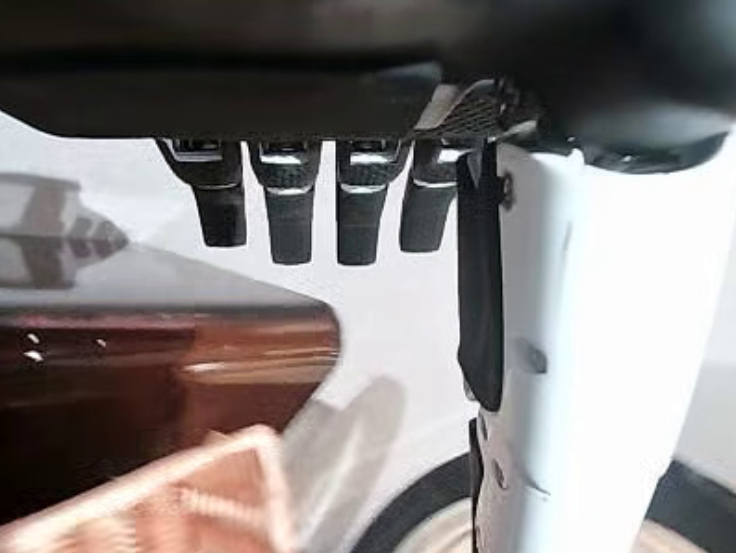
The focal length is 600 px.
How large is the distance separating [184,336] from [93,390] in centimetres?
5.9

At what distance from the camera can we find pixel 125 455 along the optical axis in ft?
1.16

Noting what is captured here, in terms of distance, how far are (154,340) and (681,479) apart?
0.42 meters

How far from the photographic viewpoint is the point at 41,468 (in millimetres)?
317

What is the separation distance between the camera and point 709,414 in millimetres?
1291

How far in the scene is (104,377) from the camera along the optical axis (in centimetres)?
31.1

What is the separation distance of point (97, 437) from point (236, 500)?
0.09 m

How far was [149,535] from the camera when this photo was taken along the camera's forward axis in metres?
0.33

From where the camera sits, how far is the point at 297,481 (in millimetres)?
833

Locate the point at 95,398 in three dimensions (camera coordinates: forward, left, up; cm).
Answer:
(31.2, 15.0, -6.6)

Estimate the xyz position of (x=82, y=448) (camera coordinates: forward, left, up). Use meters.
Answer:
(0.327, 0.165, -0.099)

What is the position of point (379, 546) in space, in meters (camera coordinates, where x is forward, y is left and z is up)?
(0.572, -0.010, -0.264)

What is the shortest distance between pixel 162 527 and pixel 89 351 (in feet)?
0.38

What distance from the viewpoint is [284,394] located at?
41.9 centimetres

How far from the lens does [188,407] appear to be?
14.22 inches

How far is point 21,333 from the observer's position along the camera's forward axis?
0.938 ft
